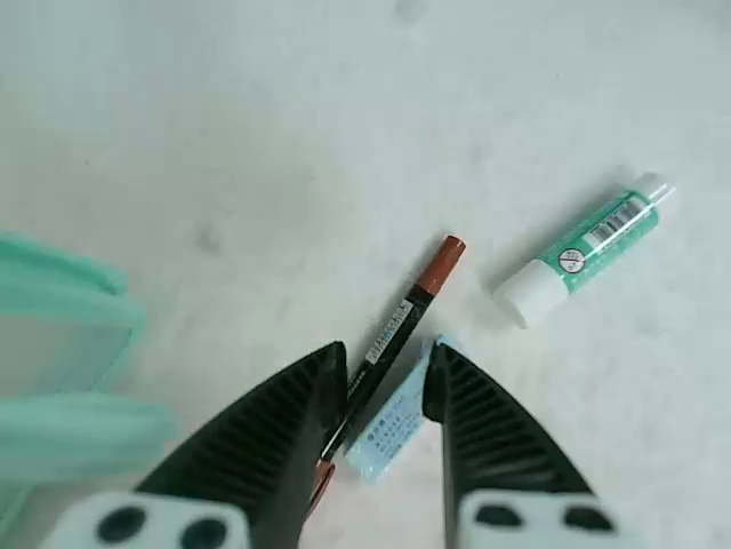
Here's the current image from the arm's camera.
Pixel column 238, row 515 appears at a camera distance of 7.2cm.
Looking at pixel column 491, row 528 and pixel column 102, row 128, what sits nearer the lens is pixel column 491, row 528.
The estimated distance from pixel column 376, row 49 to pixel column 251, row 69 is 5.5cm.
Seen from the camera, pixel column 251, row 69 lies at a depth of 22.6cm.
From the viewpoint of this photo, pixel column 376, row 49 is 22.9cm away.
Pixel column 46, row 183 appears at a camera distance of 21.8cm.
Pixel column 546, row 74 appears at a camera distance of 23.0cm.
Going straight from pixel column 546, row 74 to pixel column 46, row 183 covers 22.1cm.
